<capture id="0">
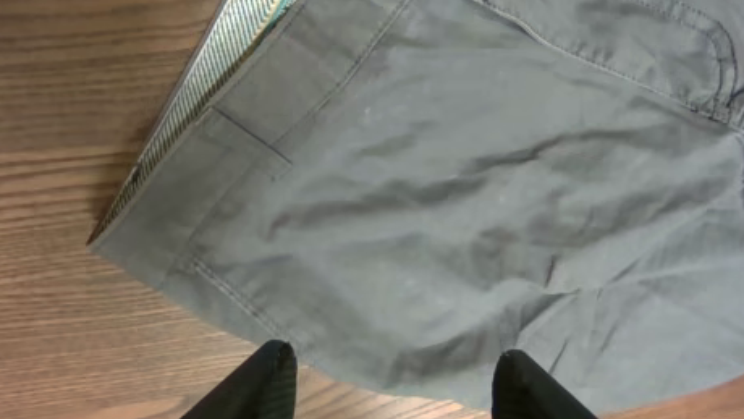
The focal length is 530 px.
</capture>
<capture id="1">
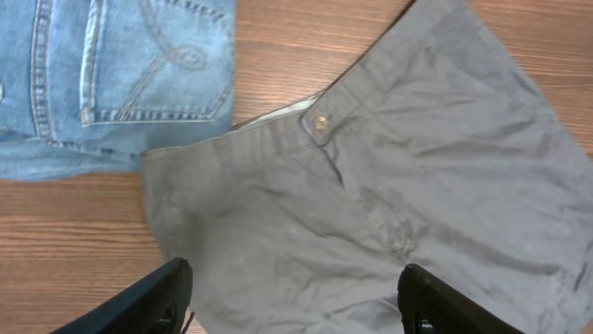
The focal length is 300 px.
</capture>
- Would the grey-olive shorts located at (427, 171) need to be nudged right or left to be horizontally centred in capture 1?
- left
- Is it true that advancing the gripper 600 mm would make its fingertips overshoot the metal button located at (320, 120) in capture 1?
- yes
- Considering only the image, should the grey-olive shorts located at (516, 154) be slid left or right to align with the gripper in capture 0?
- left
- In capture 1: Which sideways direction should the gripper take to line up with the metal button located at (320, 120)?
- right
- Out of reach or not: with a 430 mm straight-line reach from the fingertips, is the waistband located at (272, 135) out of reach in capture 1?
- no
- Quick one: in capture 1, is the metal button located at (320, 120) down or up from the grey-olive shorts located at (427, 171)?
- up
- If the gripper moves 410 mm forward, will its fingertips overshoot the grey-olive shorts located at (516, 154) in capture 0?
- yes
